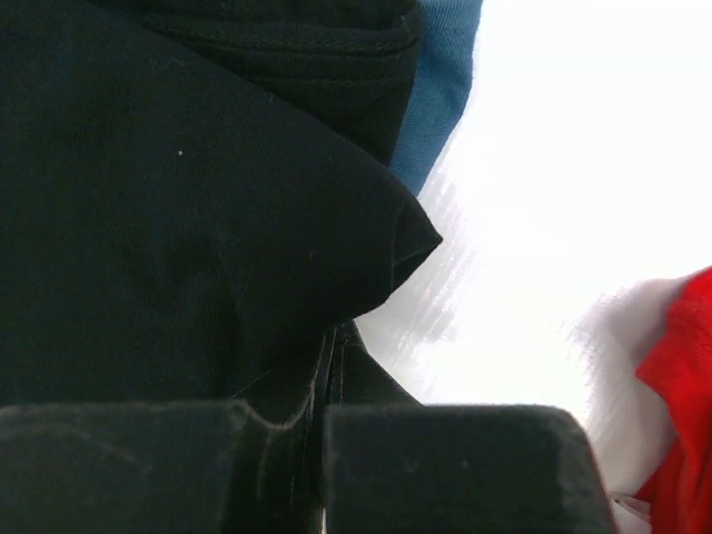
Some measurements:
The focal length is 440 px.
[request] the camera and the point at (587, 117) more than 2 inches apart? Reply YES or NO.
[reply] YES
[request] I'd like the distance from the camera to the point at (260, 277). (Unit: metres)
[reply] 0.104 metres
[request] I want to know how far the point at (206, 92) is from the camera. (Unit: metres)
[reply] 0.097 metres
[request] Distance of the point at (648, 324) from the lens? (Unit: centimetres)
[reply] 13.8 centimetres
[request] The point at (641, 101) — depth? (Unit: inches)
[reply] 4.7 inches
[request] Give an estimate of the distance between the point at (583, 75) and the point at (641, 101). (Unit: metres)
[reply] 0.018 metres
